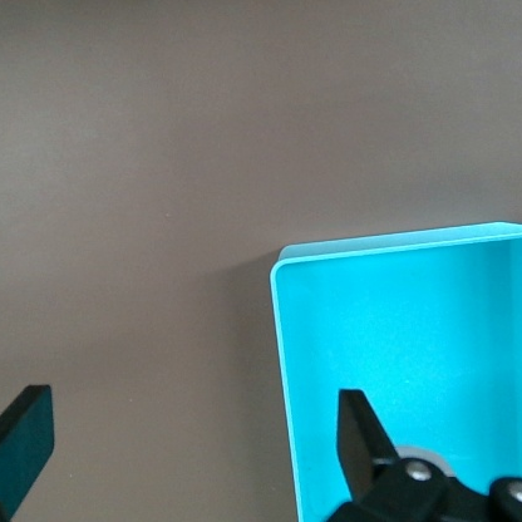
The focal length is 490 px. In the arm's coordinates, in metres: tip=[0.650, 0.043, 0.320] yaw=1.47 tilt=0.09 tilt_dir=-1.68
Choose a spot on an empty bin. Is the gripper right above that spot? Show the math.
Empty bin: pixel (429, 358)
Where the gripper would land: (245, 245)
Error right in the image ≈ 0.179 m
Error up in the image ≈ -0.113 m
Image right, in the arm's axes = (cos(yaw), sin(yaw)) = (cos(1.47), sin(1.47)) = (0.101, 0.995)
Image up, in the arm's axes = (-sin(yaw), cos(yaw)) = (-0.995, 0.101)
Move = error right * image right + error up * image up = 0.179 * (0.101, 0.995) + (-0.113) * (-0.995, 0.101) = (0.131, 0.167) m
Target = tip + move = (0.650, 0.043) + (0.131, 0.167) = (0.781, 0.210) m
Length of the move = sqrt(0.131^2 + 0.167^2) = 0.212 m
Lined up (within 0.02 m)? 0.212 >= 0.02, so no
